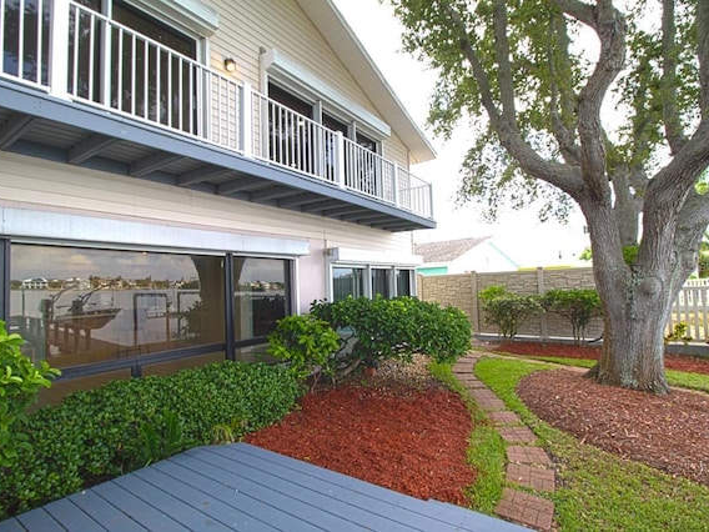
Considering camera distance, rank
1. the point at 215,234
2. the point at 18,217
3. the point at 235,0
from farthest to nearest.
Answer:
the point at 235,0 > the point at 215,234 > the point at 18,217

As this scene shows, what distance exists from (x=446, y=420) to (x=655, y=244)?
4309 millimetres

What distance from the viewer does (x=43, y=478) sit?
113 inches

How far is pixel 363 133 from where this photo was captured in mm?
9612

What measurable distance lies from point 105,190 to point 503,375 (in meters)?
7.00

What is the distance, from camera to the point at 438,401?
565 centimetres

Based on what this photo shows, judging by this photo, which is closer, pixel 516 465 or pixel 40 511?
pixel 40 511

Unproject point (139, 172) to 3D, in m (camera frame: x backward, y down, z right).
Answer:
(-4.48, -1.09, -2.52)

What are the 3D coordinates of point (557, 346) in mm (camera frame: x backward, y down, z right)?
(-10170, 2120, 5341)

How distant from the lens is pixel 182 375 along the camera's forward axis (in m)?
4.22

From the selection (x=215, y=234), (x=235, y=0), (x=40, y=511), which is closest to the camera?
(x=40, y=511)

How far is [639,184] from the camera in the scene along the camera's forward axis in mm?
8319

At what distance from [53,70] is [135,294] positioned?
248 cm

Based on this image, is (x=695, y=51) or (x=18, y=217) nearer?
(x=18, y=217)

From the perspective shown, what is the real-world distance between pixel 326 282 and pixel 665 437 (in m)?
5.43

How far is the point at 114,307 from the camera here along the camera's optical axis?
14.9ft

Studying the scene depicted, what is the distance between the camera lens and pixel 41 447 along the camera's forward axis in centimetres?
291

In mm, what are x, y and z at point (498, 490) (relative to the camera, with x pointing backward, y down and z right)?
(-3227, 1875, 1206)

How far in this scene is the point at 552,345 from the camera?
10.4 m

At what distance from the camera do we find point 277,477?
324 centimetres

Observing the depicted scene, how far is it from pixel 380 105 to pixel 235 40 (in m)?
4.54

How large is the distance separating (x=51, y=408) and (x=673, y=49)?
9838 millimetres
